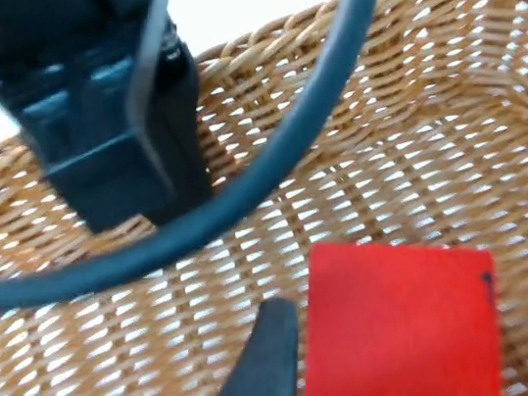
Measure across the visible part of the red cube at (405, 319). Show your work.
Real size: about 5.1 cm
Edge pixels: (309, 319), (499, 319)
Size in pixels = 499 - 309 = 190 px
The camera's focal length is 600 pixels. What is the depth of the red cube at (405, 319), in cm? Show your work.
Distance = focal length * real size / size in pixels = 600 * 5.1 / 190 = 16.1 cm
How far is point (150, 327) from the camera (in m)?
0.24
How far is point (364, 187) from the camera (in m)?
0.25
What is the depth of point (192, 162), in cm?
21.0
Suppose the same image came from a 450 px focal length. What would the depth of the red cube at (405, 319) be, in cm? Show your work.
Distance = focal length * real size / size in pixels = 450 * 5.1 / 190 = 12.1 cm
